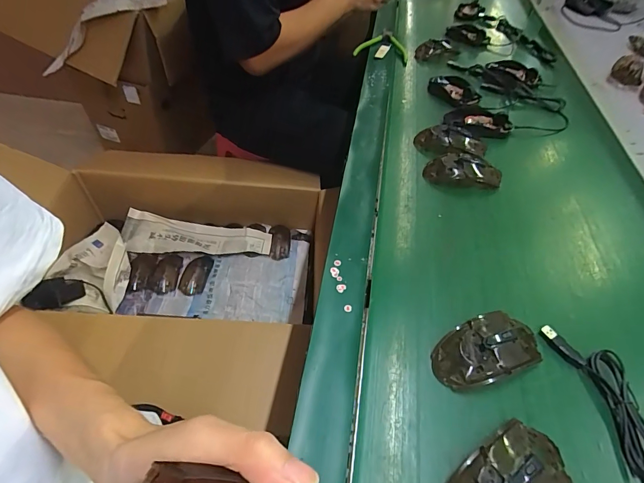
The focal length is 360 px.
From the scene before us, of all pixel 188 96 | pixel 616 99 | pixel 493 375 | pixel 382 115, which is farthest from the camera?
pixel 188 96

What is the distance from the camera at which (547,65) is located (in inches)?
31.83

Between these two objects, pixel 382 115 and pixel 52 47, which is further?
pixel 52 47

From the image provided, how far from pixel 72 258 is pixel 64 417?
2.250 feet

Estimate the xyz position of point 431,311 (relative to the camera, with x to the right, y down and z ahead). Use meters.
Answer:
(0.118, 0.076, 0.392)

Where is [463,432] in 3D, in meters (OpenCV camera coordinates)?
(0.123, 0.166, 0.315)

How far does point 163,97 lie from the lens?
142.8cm

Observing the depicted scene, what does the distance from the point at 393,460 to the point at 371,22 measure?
1.116 metres

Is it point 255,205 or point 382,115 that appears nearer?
point 382,115

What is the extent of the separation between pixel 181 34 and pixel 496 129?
41.98 inches

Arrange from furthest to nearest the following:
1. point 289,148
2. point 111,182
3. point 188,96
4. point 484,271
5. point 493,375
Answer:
point 188,96
point 289,148
point 111,182
point 484,271
point 493,375

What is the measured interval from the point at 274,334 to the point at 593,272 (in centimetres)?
47.8

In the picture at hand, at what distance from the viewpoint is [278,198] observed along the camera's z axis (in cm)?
90.8

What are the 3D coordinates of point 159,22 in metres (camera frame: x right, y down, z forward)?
(-0.531, -0.713, 1.184)

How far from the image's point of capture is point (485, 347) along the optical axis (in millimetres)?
335

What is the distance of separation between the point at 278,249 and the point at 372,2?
23.87 inches

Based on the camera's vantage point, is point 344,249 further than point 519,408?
Yes

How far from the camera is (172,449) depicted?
0.560 ft

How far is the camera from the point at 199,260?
0.873m

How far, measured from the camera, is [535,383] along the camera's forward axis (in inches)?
13.58

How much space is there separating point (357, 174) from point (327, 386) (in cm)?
31.3

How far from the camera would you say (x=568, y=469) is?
0.977ft

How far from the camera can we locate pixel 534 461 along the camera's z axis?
0.910ft
